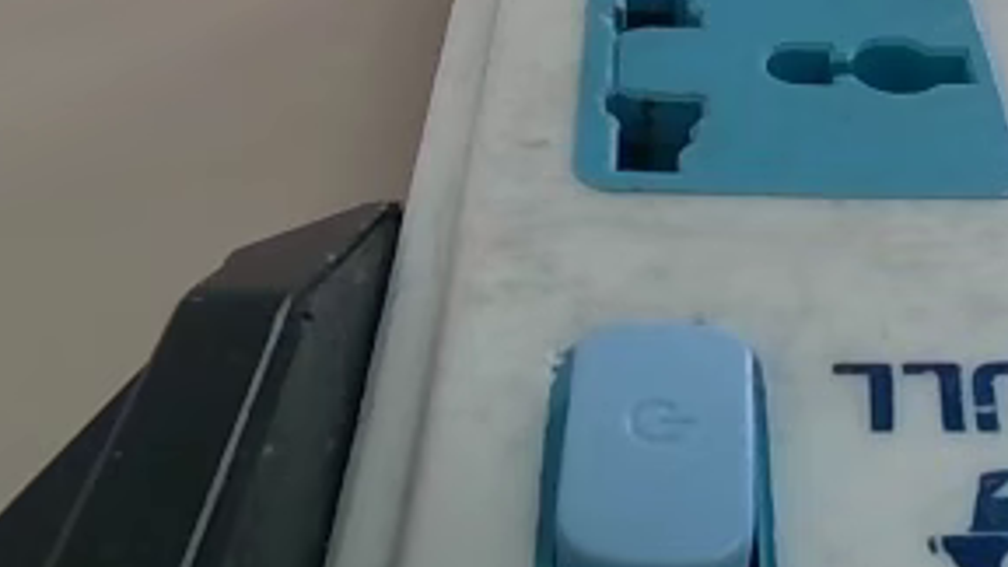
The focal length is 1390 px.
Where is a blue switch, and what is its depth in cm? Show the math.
Location: (656, 470)
Opposite edges: (540, 474), (768, 474)
Apparent span = 768 - 540 = 228 px
Real span: about 1.2 cm
Depth = focal length * real span / apparent span = 1390 * 1.2 / 228 = 7.3 cm
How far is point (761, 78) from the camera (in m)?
0.111
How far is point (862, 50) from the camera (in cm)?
11.4
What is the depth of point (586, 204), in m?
0.098
